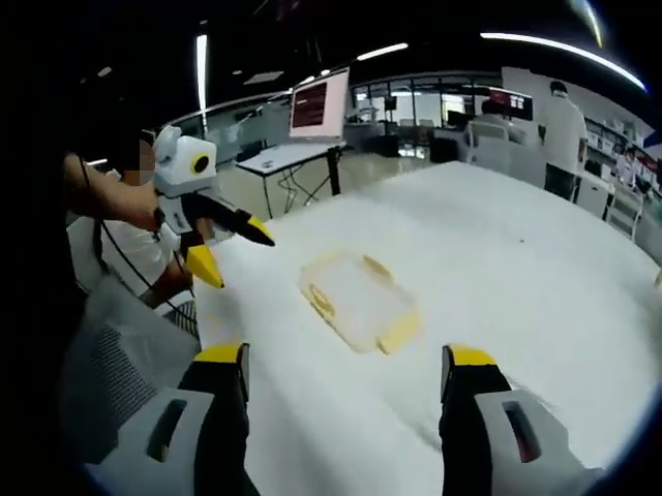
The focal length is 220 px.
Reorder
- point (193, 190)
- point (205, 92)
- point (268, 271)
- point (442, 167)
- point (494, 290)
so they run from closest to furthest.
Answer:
point (193, 190), point (494, 290), point (268, 271), point (442, 167), point (205, 92)

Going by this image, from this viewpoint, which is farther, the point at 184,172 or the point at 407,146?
the point at 407,146

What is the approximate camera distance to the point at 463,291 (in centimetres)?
28.2

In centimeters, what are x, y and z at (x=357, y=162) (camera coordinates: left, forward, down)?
(-37.2, 411.4, -177.8)

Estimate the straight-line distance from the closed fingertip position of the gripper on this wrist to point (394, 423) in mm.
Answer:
122

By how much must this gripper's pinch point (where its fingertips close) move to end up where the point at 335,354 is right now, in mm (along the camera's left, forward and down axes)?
(15, 107, 65)

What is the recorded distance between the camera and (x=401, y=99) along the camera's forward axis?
13.096 feet

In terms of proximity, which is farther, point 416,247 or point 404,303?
point 416,247

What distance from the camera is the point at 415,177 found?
2.466 ft

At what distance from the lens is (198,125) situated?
4.06m

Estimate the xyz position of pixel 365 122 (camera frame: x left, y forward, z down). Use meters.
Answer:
(-0.616, 4.371, -2.964)

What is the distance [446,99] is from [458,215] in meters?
4.93

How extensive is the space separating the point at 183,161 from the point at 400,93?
5436mm

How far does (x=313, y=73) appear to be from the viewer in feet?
13.33

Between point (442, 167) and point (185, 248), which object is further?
point (442, 167)

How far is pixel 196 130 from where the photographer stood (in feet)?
13.44

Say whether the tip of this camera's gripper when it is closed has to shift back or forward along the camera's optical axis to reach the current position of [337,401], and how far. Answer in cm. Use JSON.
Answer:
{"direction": "forward", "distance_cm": 5.9}

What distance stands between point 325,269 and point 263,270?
11.8cm

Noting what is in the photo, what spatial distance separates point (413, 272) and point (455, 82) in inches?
210.66

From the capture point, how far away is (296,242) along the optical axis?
0.45 meters

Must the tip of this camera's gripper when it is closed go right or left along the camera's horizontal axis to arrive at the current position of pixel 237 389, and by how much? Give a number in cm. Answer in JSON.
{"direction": "left", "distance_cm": 5.3}

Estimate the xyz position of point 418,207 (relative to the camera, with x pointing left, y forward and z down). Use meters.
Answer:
(-0.204, 0.528, -0.114)

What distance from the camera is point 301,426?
16.5 cm

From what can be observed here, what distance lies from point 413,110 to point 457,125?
3.476 ft

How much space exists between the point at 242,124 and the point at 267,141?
818mm

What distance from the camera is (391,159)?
4.12 metres

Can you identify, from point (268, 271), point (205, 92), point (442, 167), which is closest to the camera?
point (268, 271)
